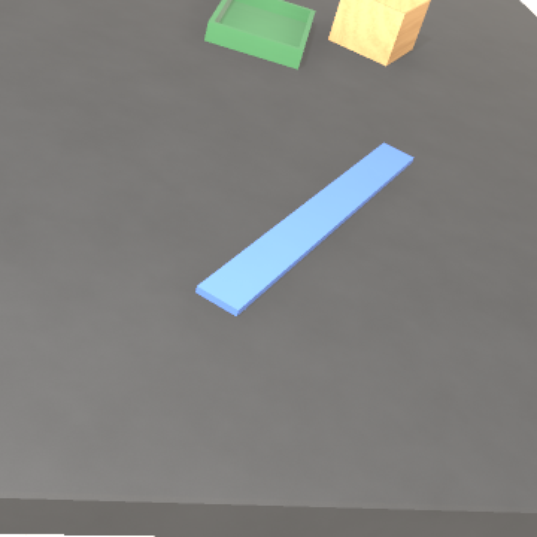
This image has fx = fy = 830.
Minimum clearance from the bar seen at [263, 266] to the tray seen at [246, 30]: 6 inches
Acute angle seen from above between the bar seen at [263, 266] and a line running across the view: 60°
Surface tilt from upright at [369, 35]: 0°
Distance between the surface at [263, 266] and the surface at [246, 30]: 16 inches
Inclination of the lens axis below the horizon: 35°
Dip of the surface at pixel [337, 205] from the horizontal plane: 0°
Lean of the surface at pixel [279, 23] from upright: 89°
